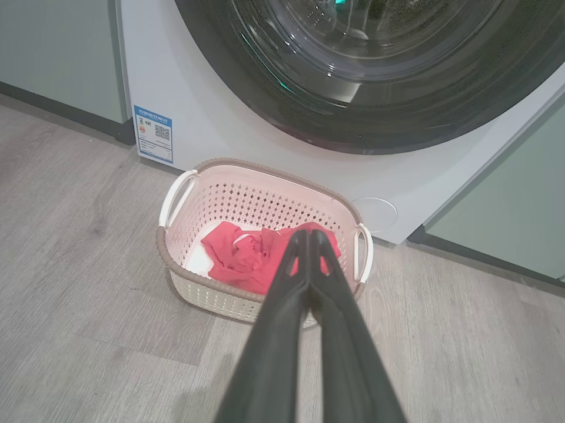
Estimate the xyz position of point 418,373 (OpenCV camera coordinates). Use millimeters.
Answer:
(259, 313, 509)

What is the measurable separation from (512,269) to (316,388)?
608 mm

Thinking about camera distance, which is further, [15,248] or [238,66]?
[15,248]

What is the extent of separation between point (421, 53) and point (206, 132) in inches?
14.95

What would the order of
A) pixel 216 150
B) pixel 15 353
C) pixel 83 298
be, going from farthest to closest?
1. pixel 216 150
2. pixel 83 298
3. pixel 15 353

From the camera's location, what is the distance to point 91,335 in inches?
17.39

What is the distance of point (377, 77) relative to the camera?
41.8 centimetres

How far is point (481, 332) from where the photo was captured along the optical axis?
60.6 centimetres

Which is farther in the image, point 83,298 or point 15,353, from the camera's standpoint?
point 83,298

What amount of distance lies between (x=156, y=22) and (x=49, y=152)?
0.394 metres

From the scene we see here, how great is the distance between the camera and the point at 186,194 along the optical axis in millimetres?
468

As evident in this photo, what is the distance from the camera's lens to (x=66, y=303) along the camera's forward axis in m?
0.464

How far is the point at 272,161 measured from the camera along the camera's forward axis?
22.32 inches

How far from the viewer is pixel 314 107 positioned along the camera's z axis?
42.8 cm

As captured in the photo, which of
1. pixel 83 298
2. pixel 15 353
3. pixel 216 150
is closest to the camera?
pixel 15 353

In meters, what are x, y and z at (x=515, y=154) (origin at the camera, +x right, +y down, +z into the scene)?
(0.401, -0.100, 0.451)

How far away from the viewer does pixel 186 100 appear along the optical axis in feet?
1.695

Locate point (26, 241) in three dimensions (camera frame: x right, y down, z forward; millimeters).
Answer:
(-423, 50, 512)

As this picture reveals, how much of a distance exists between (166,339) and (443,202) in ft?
1.815

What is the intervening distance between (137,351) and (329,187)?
427 millimetres

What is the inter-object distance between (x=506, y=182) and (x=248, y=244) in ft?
1.599

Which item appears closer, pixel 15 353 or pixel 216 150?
pixel 15 353

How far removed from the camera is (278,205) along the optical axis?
0.577 m
